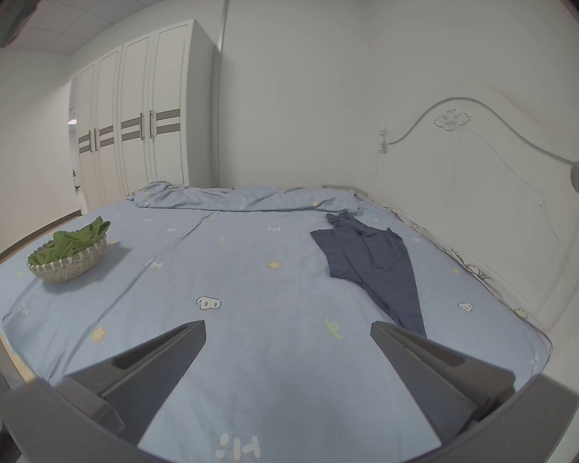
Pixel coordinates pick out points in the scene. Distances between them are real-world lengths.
the point at <190, 237> to the point at <211, 356> dist ... 18.1 inches.
depth of the point at <190, 237> ... 22.8 inches.
the point at <270, 298> or the point at <182, 151> in front ... The point at <270, 298>.
the point at <332, 111> depth estimate ... 62.8 inches.
